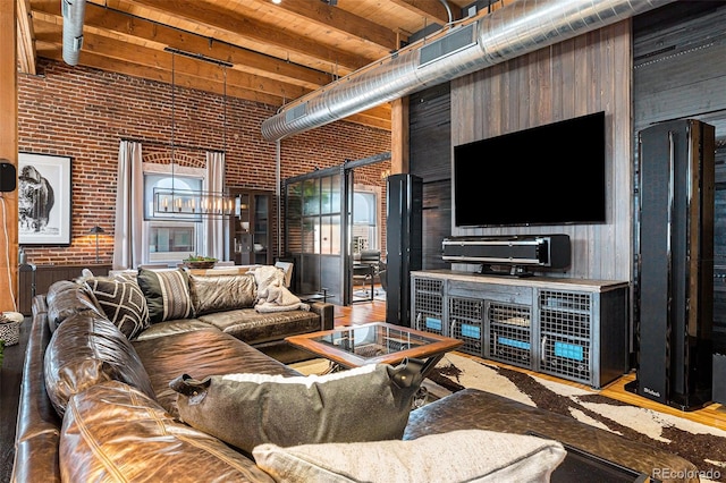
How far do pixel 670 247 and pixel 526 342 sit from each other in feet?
4.14

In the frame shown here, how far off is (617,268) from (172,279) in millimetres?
3571

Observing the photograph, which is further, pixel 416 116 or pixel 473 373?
pixel 416 116

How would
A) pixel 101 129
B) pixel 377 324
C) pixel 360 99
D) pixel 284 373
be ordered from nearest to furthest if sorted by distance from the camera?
pixel 284 373, pixel 377 324, pixel 360 99, pixel 101 129

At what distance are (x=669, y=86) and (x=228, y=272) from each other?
13.4 feet

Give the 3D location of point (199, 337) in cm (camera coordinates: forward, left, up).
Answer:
(284, 108, -63)

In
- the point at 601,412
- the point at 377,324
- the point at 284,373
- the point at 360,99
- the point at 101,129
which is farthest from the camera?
the point at 101,129

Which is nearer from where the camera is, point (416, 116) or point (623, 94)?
point (623, 94)

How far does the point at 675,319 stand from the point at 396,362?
1879mm

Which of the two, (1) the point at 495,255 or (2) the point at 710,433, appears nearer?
(2) the point at 710,433

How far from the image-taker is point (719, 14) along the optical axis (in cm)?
295

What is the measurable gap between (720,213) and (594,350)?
50.3 inches

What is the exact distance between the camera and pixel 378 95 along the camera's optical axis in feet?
15.3

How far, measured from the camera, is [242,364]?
227cm

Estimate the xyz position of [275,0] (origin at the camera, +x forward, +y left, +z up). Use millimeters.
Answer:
(3832, 784, 2148)

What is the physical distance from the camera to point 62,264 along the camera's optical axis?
18.9 ft

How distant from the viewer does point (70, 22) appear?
374 centimetres

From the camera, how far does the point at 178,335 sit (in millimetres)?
2947

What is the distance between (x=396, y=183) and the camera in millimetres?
4781

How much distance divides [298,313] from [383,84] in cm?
252

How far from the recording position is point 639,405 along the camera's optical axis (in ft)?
9.05

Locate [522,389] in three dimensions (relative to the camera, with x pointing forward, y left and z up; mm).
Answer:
(3029, -1123, -1043)

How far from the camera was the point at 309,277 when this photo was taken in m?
7.60
